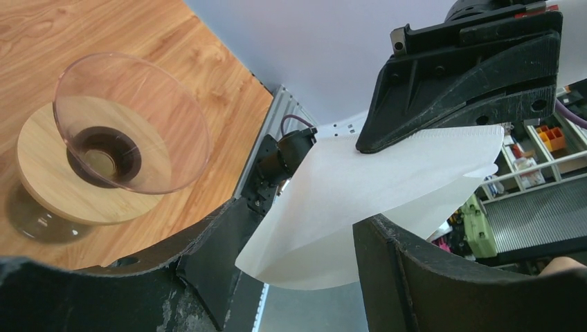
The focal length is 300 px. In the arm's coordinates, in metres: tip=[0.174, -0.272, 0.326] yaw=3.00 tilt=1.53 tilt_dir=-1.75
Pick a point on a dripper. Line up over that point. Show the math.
Dripper: pixel (131, 125)
Where the gripper would land: (296, 203)
Error right in the picture: about -0.053 m
Error up in the picture: about 0.133 m
Picture right, in the arm's axes = (cos(yaw), sin(yaw)) = (cos(3.00), sin(3.00)) = (-0.990, 0.141)
Picture up, in the arm's axes = (-sin(yaw), cos(yaw)) = (-0.141, -0.990)
Move = error right * picture right + error up * picture up = -0.053 * (-0.990, 0.141) + 0.133 * (-0.141, -0.990) = (0.034, -0.139) m
New position = tip + move = (0.174, -0.272) + (0.034, -0.139) = (0.208, -0.411) m
Distance to move = sqrt(0.034^2 + (-0.139)^2) = 0.143 m
Lined up before the move (within 0.02 m)? 0.143 >= 0.02, so no
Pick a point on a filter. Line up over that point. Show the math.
Filter: pixel (373, 201)
Where the gripper would land: (296, 203)
Error right in the picture: about 0.014 m
Error up in the picture: about -0.006 m
Picture right, in the arm's axes = (cos(yaw), sin(yaw)) = (cos(3.00), sin(3.00)) = (-0.990, 0.141)
Picture up, in the arm's axes = (-sin(yaw), cos(yaw)) = (-0.141, -0.990)
Move = error right * picture right + error up * picture up = 0.014 * (-0.990, 0.141) + (-0.006) * (-0.141, -0.990) = (-0.013, 0.008) m
New position = tip + move = (0.174, -0.272) + (-0.013, 0.008) = (0.161, -0.264) m
Distance to move = sqrt((-0.013)^2 + 0.008^2) = 0.015 m
Lined up before the move (within 0.02 m)? 0.015 < 0.02, so yes
